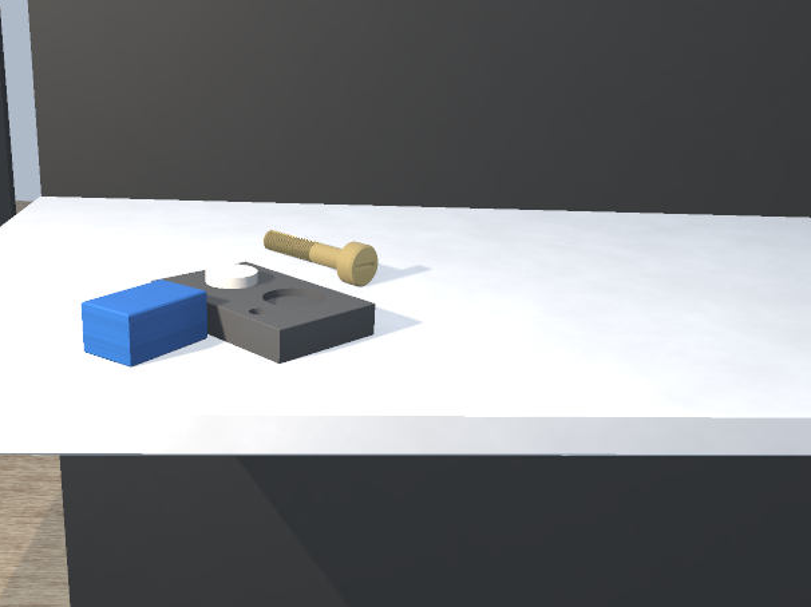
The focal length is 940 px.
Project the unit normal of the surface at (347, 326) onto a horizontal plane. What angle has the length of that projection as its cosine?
0°
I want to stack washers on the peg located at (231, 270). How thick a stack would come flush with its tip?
9 mm
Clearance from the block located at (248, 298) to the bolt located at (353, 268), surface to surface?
66 mm
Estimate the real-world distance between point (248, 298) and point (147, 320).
92 mm
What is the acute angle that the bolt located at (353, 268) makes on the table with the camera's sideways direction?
40°
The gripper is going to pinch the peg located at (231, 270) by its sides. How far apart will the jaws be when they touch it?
41 mm
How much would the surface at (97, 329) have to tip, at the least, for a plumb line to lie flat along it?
0°
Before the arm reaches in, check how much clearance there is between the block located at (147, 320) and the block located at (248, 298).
7 mm
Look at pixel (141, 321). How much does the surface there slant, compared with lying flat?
89°
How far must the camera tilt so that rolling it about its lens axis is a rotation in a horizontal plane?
73°
